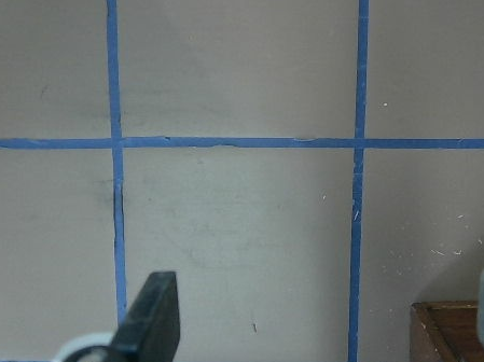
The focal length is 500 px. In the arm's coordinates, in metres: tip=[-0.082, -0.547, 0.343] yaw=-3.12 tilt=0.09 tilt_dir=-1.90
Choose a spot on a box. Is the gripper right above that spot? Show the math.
Box: pixel (460, 349)
Where the gripper would land: (301, 151)
Error right in the picture ≈ 0.133 m
Error up in the picture ≈ -0.163 m
Picture right, in the arm's axes = (cos(yaw), sin(yaw)) = (cos(-3.12), sin(-3.12)) = (-1.000, -0.022)
Picture up, in the arm's axes = (-sin(yaw), cos(yaw)) = (0.022, -1.000)
Move = error right · picture right + error up · picture up = 0.133 · (-1.000, -0.022) + (-0.163) · (0.022, -1.000) = (-0.137, 0.160) m
New position = tip + move = (-0.082, -0.547) + (-0.137, 0.160) = (-0.219, -0.387) m
Length of the move = √((-0.137)² + 0.160²) = 0.211 m
Lined up (within 0.02 m)? 0.211 ≥ 0.02, so no
